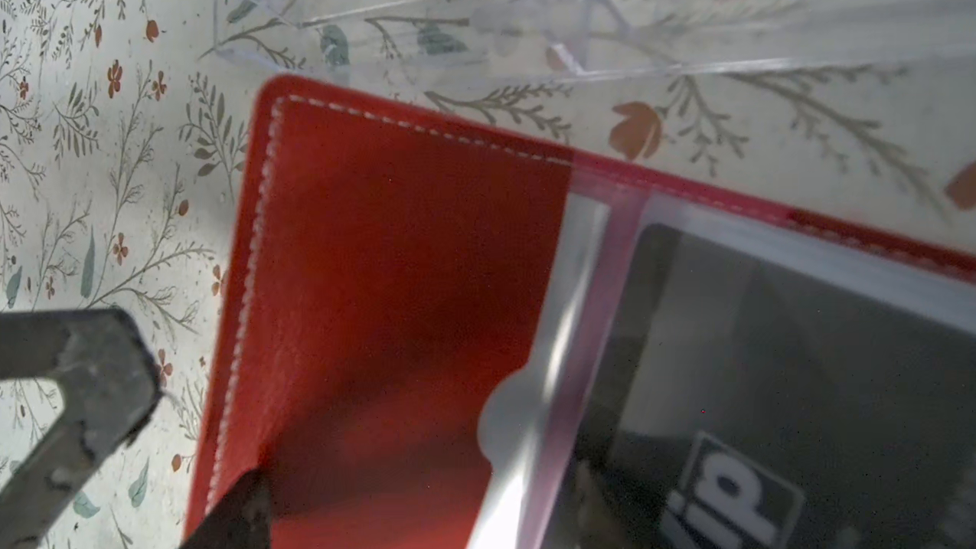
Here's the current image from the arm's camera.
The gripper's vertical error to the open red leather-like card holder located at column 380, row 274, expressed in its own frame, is 38 mm up.
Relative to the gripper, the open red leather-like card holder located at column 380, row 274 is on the left.
